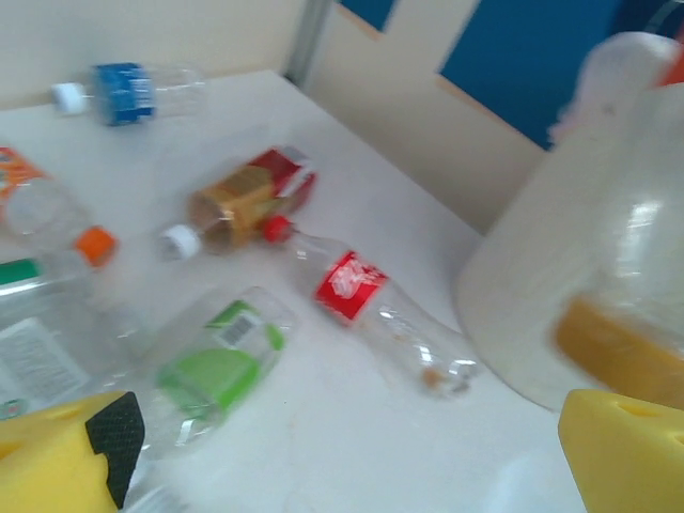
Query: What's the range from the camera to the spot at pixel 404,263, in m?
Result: around 0.512 metres
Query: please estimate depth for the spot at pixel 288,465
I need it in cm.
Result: around 31.2 centimetres
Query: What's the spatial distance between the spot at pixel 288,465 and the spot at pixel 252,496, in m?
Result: around 0.033 metres
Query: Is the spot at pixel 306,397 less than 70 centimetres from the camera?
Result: yes
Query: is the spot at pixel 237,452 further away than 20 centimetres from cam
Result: yes
